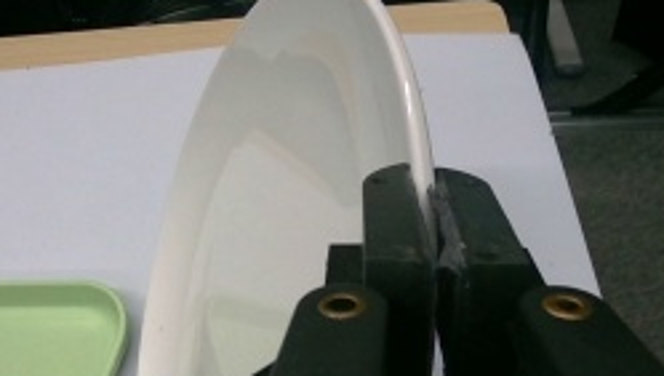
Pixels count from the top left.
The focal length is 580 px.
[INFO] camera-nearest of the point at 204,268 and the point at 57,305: the point at 204,268
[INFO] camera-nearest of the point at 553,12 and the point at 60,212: the point at 60,212
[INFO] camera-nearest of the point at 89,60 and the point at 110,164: the point at 110,164
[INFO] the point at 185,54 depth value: 47cm
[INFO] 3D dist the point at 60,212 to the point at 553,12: 174cm
